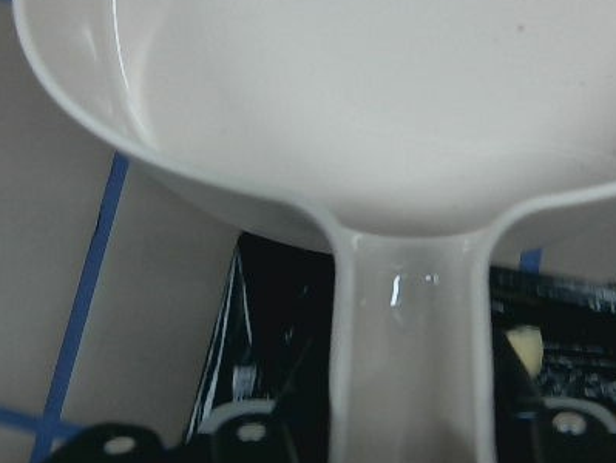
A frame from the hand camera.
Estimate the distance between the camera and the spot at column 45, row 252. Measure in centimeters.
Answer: 43.0
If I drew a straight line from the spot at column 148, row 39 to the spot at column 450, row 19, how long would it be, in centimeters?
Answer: 9.4
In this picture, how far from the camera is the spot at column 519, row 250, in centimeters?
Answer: 16.1
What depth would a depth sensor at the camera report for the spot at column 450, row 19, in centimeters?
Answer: 21.7
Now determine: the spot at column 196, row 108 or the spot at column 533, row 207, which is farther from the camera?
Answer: spot at column 196, row 108
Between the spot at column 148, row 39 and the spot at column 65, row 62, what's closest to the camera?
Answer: spot at column 65, row 62
